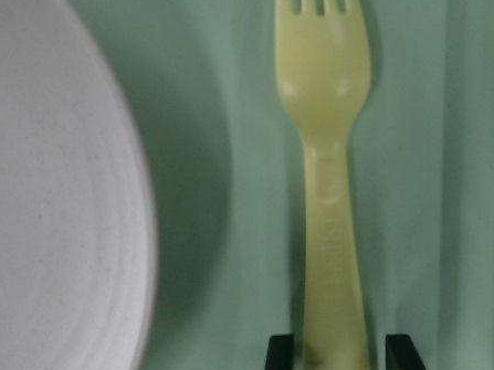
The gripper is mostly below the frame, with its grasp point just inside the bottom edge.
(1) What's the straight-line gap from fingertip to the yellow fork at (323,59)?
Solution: about 0.095 m
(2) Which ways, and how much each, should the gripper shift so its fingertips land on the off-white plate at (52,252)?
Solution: left: 0.088 m; up: 0.037 m; back: 0.000 m
